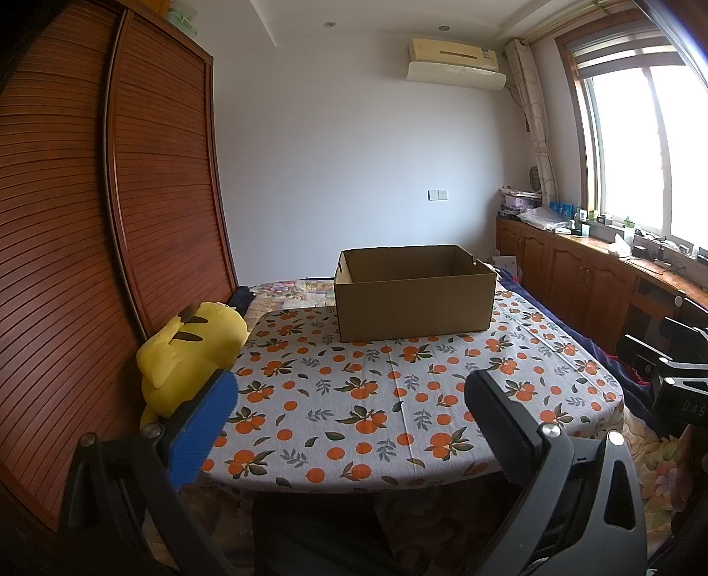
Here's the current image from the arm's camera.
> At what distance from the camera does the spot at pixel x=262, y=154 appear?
Approx. 1.96 m.
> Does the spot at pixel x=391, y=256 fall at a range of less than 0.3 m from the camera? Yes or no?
No.
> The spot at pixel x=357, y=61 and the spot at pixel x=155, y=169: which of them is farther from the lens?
The spot at pixel x=357, y=61.
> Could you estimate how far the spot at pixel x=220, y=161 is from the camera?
Approx. 1.95 m.
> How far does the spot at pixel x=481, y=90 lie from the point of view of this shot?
Approx. 1.74 m.
